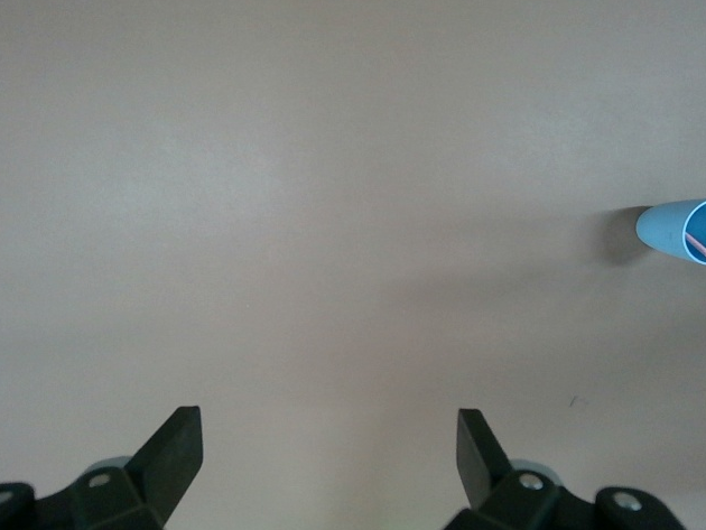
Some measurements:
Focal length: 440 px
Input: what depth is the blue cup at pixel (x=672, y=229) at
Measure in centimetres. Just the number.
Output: 51.4
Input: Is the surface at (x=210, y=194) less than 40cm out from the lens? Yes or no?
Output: No
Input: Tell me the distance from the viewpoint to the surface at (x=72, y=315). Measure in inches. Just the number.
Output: 24.0
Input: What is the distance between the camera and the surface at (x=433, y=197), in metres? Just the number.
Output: 0.588
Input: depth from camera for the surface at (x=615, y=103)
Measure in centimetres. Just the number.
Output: 57.0
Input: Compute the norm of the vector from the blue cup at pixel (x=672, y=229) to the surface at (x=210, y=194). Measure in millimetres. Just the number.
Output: 583
